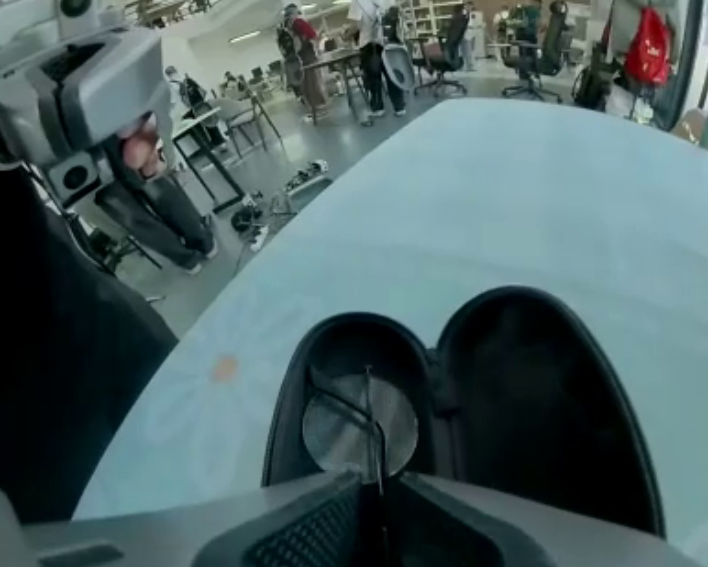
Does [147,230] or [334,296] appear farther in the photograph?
[147,230]

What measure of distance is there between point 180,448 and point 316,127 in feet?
12.634

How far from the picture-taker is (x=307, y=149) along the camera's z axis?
2.834 metres

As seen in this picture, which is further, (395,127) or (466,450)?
(395,127)

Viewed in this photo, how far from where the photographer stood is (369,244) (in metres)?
0.240

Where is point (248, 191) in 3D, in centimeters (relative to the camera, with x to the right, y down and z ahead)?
(-94.9, -84.1, 246.8)

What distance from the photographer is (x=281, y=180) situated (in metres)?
2.406

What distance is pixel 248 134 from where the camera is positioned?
349.9 centimetres

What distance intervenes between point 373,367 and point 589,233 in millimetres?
197

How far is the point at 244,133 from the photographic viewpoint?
11.283ft

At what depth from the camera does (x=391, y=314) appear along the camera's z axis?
0.179 meters

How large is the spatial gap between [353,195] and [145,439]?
305 millimetres

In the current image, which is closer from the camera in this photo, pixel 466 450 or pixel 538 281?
pixel 466 450

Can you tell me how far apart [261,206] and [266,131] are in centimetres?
225.3

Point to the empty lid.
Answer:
(547,397)

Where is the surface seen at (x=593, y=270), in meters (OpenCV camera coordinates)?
(0.162, -0.016, 0.151)

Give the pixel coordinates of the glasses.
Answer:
(351, 421)

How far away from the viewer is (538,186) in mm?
236

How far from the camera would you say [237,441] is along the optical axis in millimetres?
148
